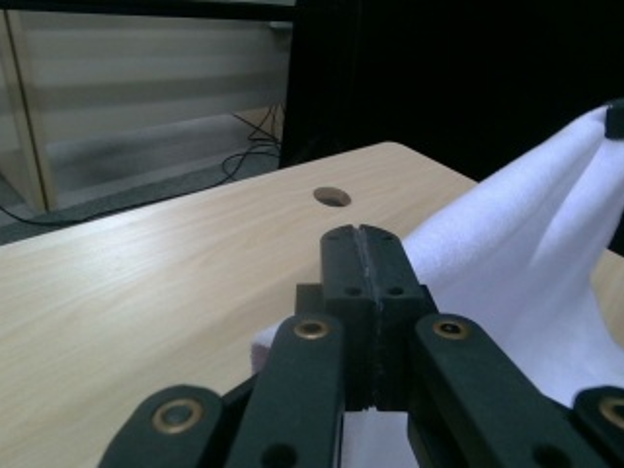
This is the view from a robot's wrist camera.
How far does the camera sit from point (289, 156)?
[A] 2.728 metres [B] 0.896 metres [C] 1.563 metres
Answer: [C]
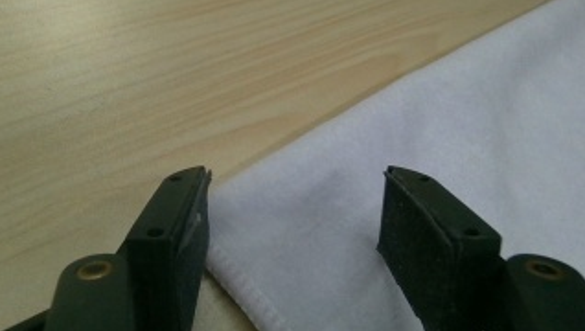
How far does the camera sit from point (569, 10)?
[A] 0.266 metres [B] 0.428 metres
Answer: [A]
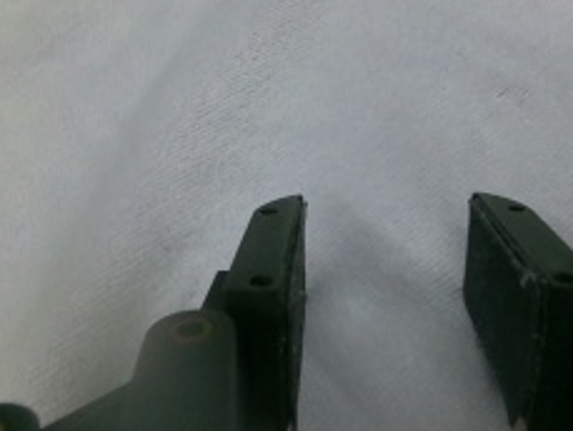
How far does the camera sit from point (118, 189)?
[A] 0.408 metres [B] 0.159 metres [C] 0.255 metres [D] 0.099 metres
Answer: [B]
